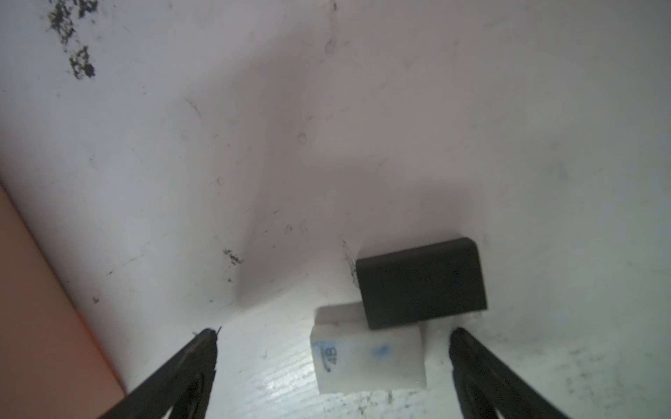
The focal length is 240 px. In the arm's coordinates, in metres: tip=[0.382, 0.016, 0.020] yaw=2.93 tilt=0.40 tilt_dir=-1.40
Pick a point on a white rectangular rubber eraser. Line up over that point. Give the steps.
White rectangular rubber eraser: pixel (367, 358)
Where the gripper would land: (334, 341)
Offset right in the picture ≈ 0.013 m
Offset up in the picture ≈ -0.005 m
Picture right, in the arm's axes = (cos(yaw), sin(yaw)) = (cos(2.93), sin(2.93)) = (-0.978, 0.210)
Picture up, in the arm's axes = (-sin(yaw), cos(yaw)) = (-0.210, -0.978)
Move = offset right * picture right + offset up * picture up = 0.013 * (-0.978, 0.210) + (-0.005) * (-0.210, -0.978) = (-0.012, 0.008) m
Goal = tip + move = (0.382, 0.016) + (-0.012, 0.008) = (0.370, 0.024) m
Length of the move = sqrt((-0.012)^2 + 0.008^2) = 0.014 m
Lined up already (within 0.02 m)? 0.014 < 0.02, so yes
